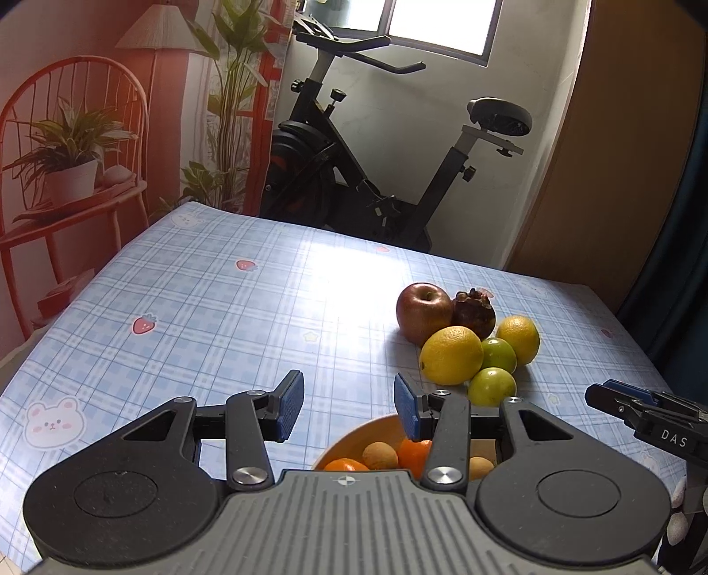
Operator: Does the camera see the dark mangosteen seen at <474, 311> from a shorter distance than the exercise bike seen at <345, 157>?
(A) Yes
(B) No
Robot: (A)
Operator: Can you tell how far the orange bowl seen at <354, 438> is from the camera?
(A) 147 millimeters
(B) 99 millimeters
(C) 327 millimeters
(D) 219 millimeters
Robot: (D)
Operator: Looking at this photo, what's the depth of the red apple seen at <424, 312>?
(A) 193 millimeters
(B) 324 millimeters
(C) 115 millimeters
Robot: (B)
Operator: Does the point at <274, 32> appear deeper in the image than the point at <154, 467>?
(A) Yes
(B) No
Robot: (A)
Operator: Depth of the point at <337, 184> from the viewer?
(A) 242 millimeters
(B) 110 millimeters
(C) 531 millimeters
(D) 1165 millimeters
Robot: (D)
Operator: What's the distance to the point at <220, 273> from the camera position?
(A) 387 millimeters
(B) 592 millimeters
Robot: (A)
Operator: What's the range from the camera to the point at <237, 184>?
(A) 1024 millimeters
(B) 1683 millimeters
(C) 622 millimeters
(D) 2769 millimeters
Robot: (A)
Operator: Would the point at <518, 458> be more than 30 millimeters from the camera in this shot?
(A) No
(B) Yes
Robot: (B)
